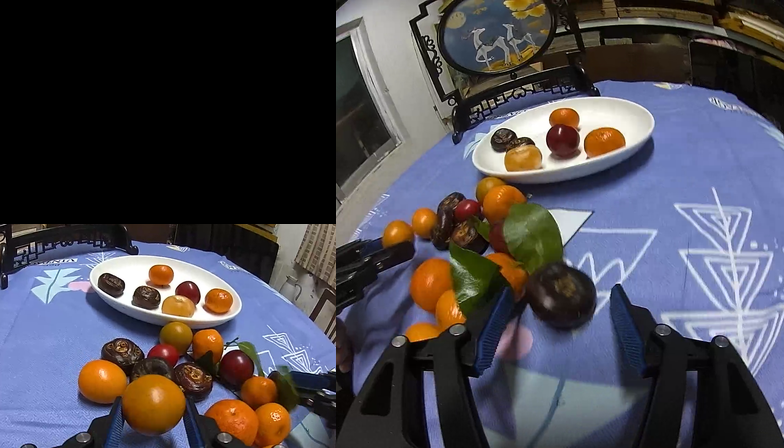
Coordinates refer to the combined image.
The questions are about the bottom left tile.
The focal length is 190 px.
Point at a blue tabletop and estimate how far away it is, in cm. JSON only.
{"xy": [1, 353], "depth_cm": 17.0}
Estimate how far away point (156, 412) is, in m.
0.098
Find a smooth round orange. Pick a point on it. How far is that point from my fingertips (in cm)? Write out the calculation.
Where the fingertips would meet: pixel (153, 404), depth ≈ 13.1 cm
Smooth round orange: pixel (153, 404), depth ≈ 9.8 cm
Ahead = object depth - fingertip depth = 9.8 - 13.1 = -3.3 cm
Right of the fingertips ≈ 0.0 cm
Down from the fingertips ≈ -0.8 cm
Total distance = √(ahead² + right² + down²) = √((-3.3)² + 0.0² + (-0.8)²) = 3.4 cm
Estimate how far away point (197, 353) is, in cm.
19.2
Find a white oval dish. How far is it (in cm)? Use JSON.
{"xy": [125, 269], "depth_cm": 34.9}
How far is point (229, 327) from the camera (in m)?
0.287
